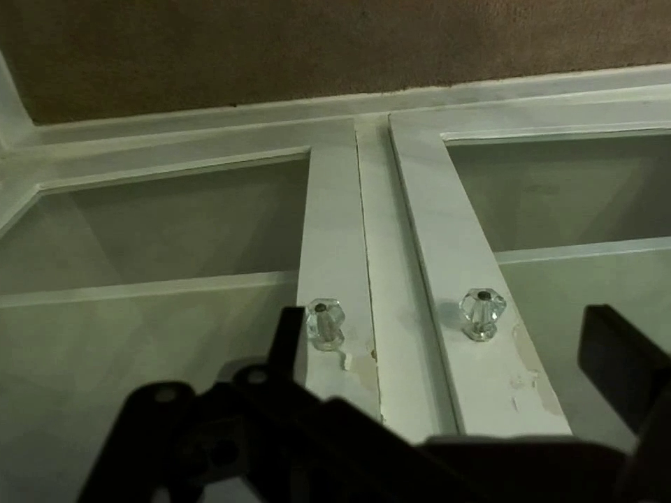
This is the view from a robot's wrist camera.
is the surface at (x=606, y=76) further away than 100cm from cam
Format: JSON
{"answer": false}
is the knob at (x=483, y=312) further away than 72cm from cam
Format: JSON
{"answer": false}
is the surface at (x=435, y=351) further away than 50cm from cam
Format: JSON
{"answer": false}
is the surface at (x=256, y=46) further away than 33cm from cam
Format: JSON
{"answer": true}
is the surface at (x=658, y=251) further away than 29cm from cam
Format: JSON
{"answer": true}
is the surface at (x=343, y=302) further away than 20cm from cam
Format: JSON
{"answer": true}
